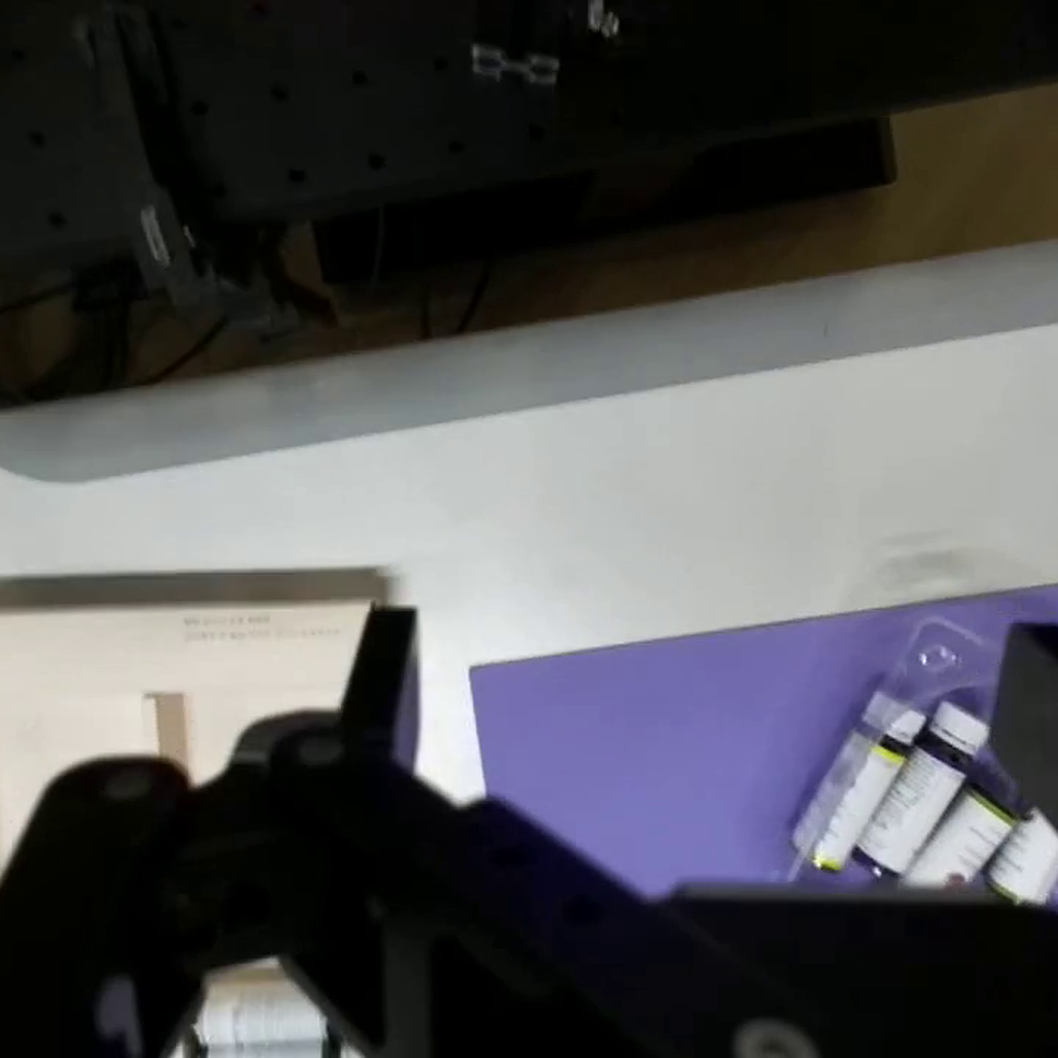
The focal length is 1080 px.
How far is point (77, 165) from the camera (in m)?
0.432
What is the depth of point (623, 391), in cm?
44.9
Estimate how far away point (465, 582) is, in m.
0.460
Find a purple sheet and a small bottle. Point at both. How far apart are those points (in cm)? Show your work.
Purple sheet: at (659, 744), depth ≈ 47.1 cm
Small bottle: at (933, 773), depth ≈ 45.3 cm
Gap across the image ≈ 11.3 cm
Depth gap = 47.1 - 45.3 = 1.8 cm
Distance = sqrt(gap across the image^2 + depth gap^2) = sqrt(11.3^2 + 1.8^2) = 11.4 cm
